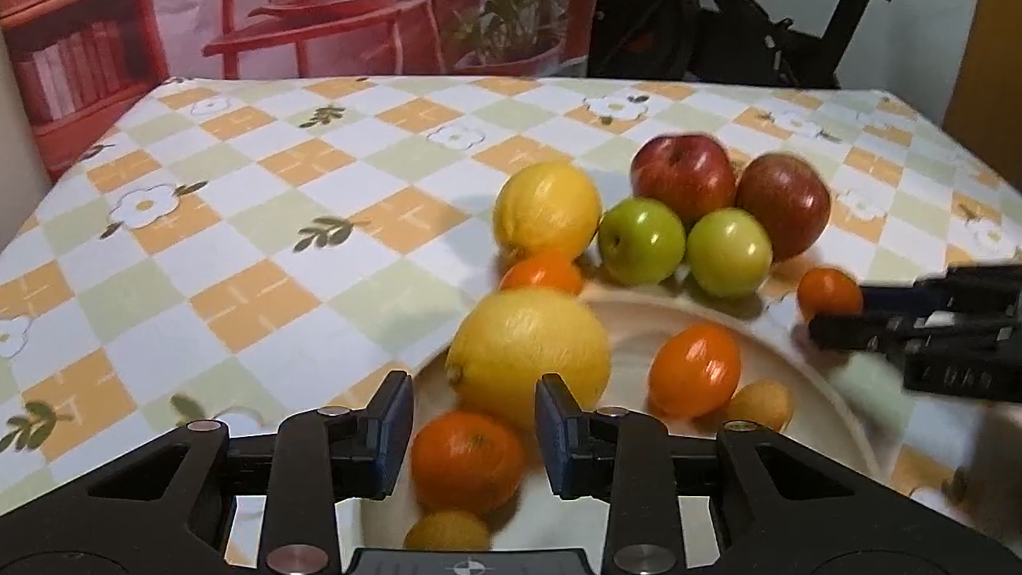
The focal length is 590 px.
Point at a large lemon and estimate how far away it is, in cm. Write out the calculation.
Position in the image: (515, 338)
Edge pixels: (458, 329), (605, 384)
Apparent size = sqrt((605 - 458)^2 + (384 - 329)^2) = 157 px
Real size ≈ 5.9 cm
Distance = focal length * real size / apparent size = 590 * 5.9 / 157 = 22.2 cm
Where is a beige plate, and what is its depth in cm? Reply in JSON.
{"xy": [638, 320], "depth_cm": 26.1}
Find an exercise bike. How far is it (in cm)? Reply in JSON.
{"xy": [655, 31], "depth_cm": 136.2}
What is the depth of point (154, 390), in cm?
24.7
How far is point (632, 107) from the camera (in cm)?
50.7
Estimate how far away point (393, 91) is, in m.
0.526
